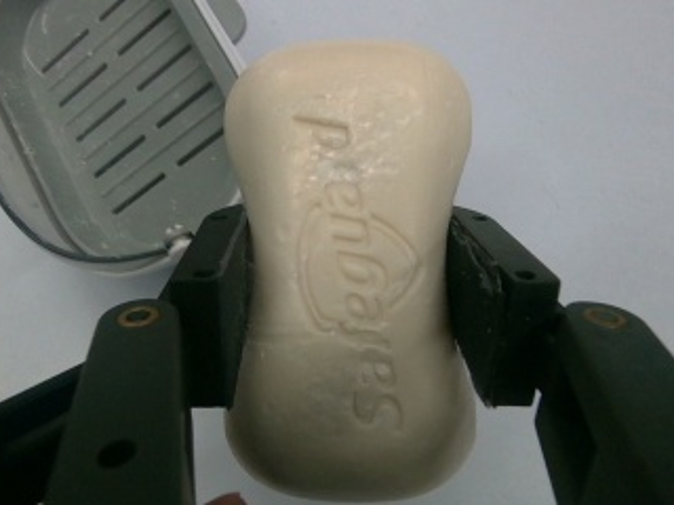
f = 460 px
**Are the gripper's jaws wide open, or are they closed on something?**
They are closed on the item between them.

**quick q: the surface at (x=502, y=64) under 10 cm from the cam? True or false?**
false

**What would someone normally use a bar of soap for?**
It is used with water to wash hands and skin.

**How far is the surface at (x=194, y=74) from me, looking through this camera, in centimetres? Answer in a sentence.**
The camera is separated from the surface at (x=194, y=74) by 15.6 cm.

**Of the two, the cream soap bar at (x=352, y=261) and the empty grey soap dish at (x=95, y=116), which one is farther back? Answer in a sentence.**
Out of the cream soap bar at (x=352, y=261) and the empty grey soap dish at (x=95, y=116), the one further from the camera is the empty grey soap dish.

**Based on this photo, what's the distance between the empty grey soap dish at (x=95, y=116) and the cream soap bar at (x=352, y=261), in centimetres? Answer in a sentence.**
Between the empty grey soap dish at (x=95, y=116) and the cream soap bar at (x=352, y=261), the distance is 13.5 cm.

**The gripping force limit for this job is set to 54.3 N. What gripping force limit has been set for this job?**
54.3 N

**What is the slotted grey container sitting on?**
A pale, plain surface

